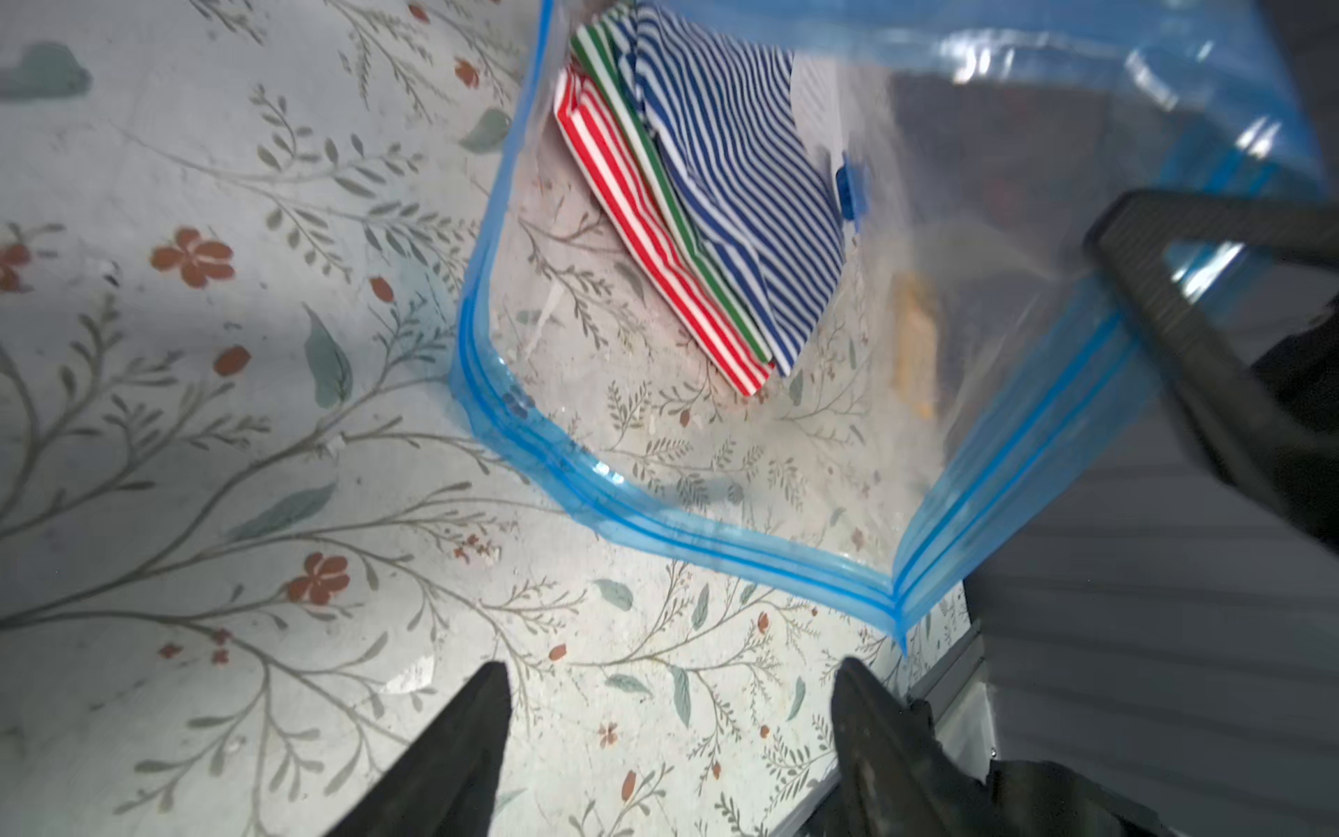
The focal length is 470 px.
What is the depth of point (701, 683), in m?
0.252
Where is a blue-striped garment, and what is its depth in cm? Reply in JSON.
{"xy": [708, 85], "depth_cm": 24.6}
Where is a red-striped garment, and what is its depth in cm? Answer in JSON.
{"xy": [593, 134], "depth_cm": 21.1}
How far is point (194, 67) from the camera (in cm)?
14.3
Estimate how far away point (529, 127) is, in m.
0.224
